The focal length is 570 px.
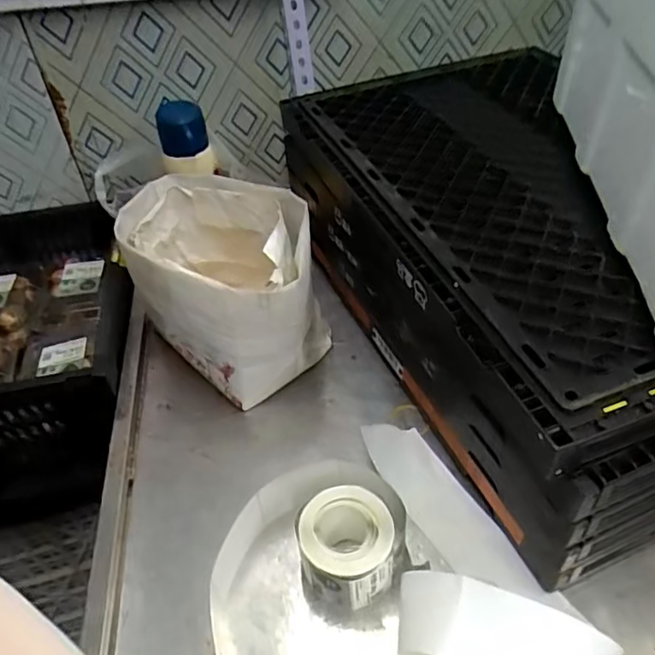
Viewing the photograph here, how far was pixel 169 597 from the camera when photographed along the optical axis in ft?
1.646

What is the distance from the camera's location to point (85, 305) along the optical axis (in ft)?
2.744

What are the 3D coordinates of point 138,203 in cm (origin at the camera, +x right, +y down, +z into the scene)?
(-23.3, -15.2, 70.2)

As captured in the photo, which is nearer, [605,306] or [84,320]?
[605,306]

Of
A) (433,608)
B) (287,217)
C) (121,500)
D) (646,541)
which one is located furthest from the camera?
(287,217)

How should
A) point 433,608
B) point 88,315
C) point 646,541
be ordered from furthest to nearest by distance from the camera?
point 88,315 → point 646,541 → point 433,608

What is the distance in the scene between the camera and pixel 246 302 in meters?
0.559

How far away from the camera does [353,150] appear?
665 millimetres

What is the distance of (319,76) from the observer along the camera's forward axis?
2.910 feet

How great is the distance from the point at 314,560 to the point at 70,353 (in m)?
0.466

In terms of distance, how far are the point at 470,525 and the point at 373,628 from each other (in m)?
0.131

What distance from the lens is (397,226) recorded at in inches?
21.44

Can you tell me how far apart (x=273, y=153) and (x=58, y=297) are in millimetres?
424

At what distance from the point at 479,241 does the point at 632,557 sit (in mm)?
317

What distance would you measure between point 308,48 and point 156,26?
0.224 metres

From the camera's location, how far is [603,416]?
0.372m

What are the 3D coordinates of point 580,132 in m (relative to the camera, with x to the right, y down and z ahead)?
(0.256, -0.197, 0.578)

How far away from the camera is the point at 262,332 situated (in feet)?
1.896

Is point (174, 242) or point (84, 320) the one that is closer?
point (174, 242)

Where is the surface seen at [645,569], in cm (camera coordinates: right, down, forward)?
(28.4, 21.6, 50.9)

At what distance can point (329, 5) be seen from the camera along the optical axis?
0.881 metres

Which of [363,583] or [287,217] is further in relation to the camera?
[287,217]

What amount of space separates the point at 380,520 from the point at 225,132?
678 mm
